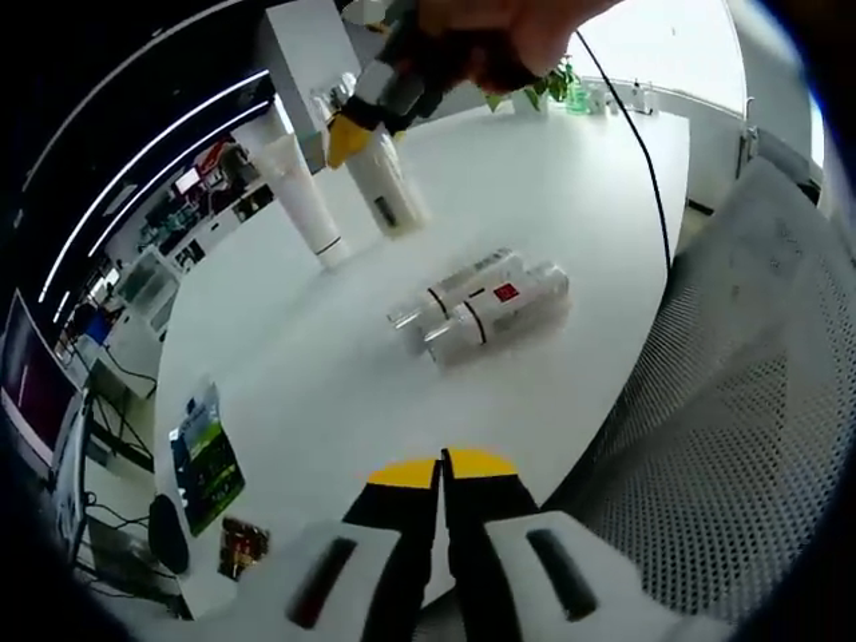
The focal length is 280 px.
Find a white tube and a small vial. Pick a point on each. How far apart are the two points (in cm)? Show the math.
White tube: pixel (281, 163), depth ≈ 24.6 cm
Small vial: pixel (532, 297), depth ≈ 19.7 cm
Gap across the image ≈ 28.9 cm
Depth gap = 24.6 - 19.7 = 4.9 cm
Straight-line distance = √(gap across the image² + depth gap²) = √(28.9² + 4.9²) = 29.3 cm
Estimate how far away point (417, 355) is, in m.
0.223
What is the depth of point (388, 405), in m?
0.199
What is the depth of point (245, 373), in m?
0.267
